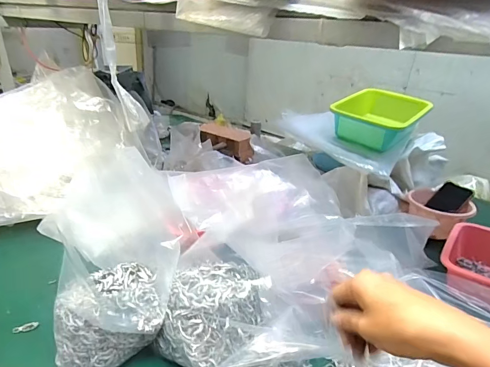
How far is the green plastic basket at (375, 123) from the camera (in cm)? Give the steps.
Endpoints: (329, 107), (413, 128)
Real span ≈ 24.0 cm
Span in pixels = √((413 − 329)² + (128 − 107)²) = 87 px
Focal length ≈ 350 px
Distance from the camera = focal length × real span ÷ span in pixels = 350 × 24.0 ÷ 87 = 96.6 cm
